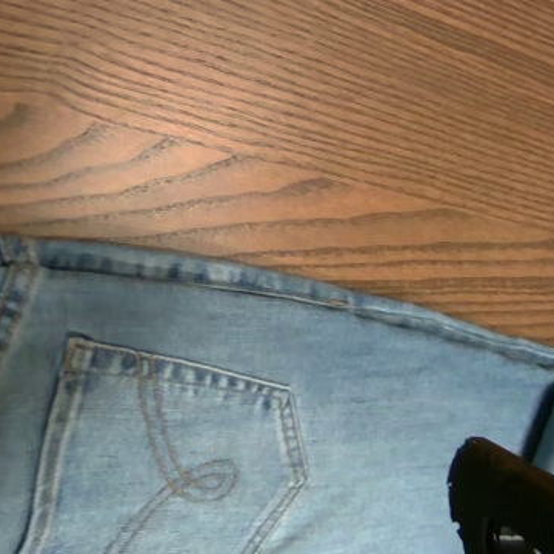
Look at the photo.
[request] Is it false that the pocket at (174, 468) sits right of the photo's centre?
[reply] yes
[request] For someone facing the lens head-on, which arm, right or left, would have to reach across their body to touch the pocket?
[reply] left
